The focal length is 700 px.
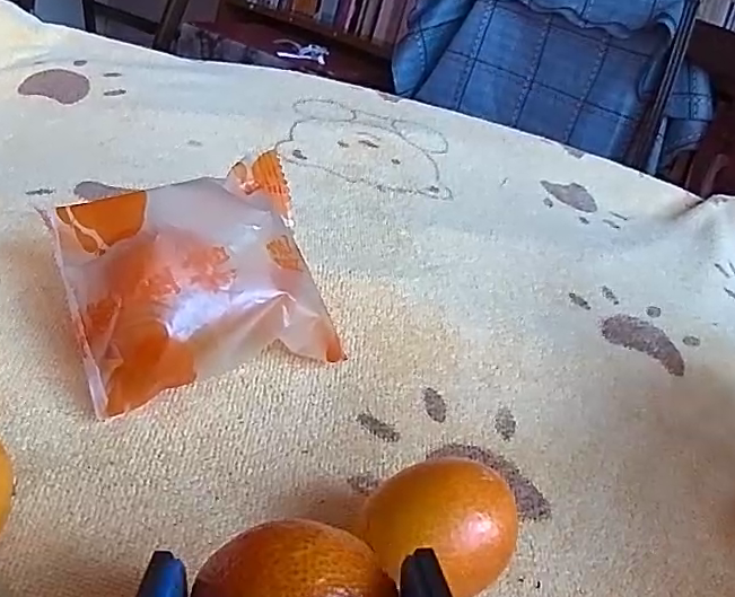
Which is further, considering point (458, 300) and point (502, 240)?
point (502, 240)

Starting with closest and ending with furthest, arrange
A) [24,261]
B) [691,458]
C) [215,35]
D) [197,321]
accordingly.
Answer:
[197,321] → [24,261] → [691,458] → [215,35]

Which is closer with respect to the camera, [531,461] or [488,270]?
[531,461]

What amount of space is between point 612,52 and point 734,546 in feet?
3.941

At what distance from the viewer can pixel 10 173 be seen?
280 millimetres

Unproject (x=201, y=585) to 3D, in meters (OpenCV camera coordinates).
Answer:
(-0.029, 0.050, 0.112)

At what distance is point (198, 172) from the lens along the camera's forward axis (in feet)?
1.069

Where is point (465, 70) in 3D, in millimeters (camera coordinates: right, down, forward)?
(211, -481, 1404)

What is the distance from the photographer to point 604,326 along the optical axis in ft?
1.022

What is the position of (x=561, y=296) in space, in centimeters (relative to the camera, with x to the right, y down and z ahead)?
(9.3, -0.3, 32.5)

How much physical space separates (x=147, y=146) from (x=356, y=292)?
149 millimetres

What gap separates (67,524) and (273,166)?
14.1 cm

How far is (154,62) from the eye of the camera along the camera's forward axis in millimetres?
425

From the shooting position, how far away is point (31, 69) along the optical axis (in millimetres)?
377

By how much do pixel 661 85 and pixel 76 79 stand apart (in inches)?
43.66

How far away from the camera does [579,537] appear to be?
0.204 meters

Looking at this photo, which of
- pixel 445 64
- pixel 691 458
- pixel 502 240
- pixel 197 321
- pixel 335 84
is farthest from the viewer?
pixel 445 64

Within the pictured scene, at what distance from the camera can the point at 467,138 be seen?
1.515ft

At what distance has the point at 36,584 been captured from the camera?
0.137 meters

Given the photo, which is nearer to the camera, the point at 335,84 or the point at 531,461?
the point at 531,461

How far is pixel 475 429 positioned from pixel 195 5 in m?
2.252

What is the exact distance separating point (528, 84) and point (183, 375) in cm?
129.1

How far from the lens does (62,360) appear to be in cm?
19.7
